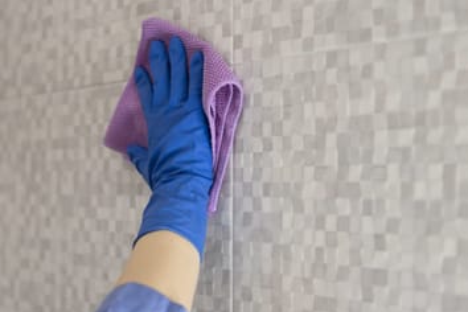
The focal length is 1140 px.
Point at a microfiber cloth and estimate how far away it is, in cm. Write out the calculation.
Location: (212, 101)
Opposite edges: (139, 42), (228, 160)
Size in pixels = √((228 − 139)² + (160 − 42)²) = 148 px
True size ≈ 16.0 cm
Distance from the camera = focal length × true size ÷ size in pixels = 1140 × 16.0 ÷ 148 = 123.2 cm
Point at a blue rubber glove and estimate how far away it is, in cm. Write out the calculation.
Location: (175, 143)
Opposite edges: (169, 42), (201, 254)
Size in pixels = √((201 − 169)² + (254 − 42)²) = 214 px
True size ≈ 23.0 cm
Distance from the camera = focal length × true size ÷ size in pixels = 1140 × 23.0 ÷ 214 = 122.5 cm
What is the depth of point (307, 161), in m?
1.181
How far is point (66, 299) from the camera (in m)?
1.427
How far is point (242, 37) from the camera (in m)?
1.240
